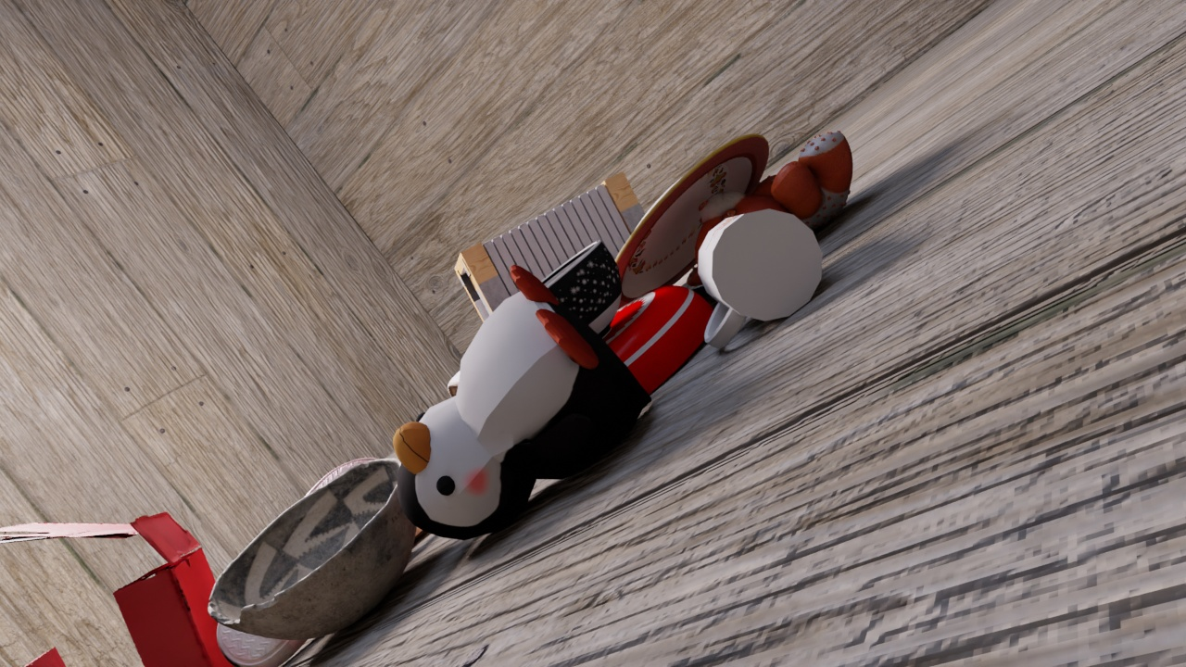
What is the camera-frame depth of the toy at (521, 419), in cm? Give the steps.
Edge pixels: (588, 324), (439, 536)
Physical size parallel to the image plane: about 18.6 cm
Size in pixels = sqrt((588 - 439)^2 + (536 - 324)^2) = 259 px
Focal length: about 850 px
Distance from the camera = focal length * physical size / size in pixels = 850 * 18.6 / 259 = 61.0 cm
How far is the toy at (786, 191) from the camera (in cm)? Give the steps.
Edge pixels: (696, 253), (852, 161)
Physical size parallel to the image plane: about 17.4 cm
Size in pixels = sqrt((852 - 696)^2 + (253 - 161)^2) = 181 px
Distance from the camera = focal length * physical size / size in pixels = 850 * 17.4 / 181 = 81.7 cm
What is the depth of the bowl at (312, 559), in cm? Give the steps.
Edge pixels: (210, 614), (398, 464)
Physical size parallel to the image plane: about 19.6 cm
Size in pixels = sqrt((398 - 210)^2 + (614 - 464)^2) = 241 px
Distance from the camera = focal length * physical size / size in pixels = 850 * 19.6 / 241 = 69.1 cm
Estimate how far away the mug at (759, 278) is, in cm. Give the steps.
Edge pixels: (726, 217), (725, 346)
Physical size parallel to the image plane: about 9.3 cm
Size in pixels = sqrt((726 - 725)^2 + (346 - 217)^2) = 129 px
Distance from the camera = focal length * physical size / size in pixels = 850 * 9.3 / 129 = 61.3 cm
